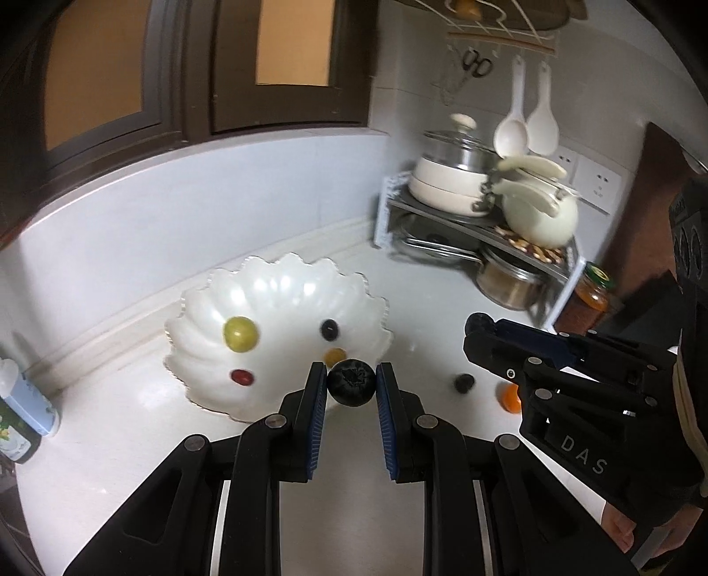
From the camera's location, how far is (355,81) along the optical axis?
44.1 centimetres

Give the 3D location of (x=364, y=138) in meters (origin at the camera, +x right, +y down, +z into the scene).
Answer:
(0.027, -0.322, 0.471)

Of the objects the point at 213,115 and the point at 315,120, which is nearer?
the point at 213,115

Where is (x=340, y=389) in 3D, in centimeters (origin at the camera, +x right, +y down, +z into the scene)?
(-0.5, 3.9, 11.5)

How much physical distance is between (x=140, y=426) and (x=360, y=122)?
27.01 inches

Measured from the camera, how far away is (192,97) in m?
0.27

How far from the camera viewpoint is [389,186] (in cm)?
49.7

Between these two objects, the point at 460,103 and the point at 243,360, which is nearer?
the point at 243,360

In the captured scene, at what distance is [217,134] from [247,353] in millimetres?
344

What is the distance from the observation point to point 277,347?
0.36 m

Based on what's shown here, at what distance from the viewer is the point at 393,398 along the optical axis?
9.0 centimetres

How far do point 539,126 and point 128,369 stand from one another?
0.80 meters

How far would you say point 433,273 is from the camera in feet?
1.79

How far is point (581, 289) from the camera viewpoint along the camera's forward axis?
354mm

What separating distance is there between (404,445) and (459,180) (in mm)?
466

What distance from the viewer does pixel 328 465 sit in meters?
0.25

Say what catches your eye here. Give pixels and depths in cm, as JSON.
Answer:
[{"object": "dark berry", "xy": [329, 328], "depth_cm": 36.4}, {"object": "white scalloped bowl", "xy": [282, 283], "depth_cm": 42.3}, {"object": "pot rack", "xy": [482, 230], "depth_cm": 43.3}, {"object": "green grape", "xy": [240, 334], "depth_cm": 32.1}, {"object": "red berry", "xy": [242, 377], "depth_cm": 30.1}, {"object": "dark plum", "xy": [463, 383], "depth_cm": 31.9}]

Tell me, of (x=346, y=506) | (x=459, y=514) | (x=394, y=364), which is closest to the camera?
(x=459, y=514)
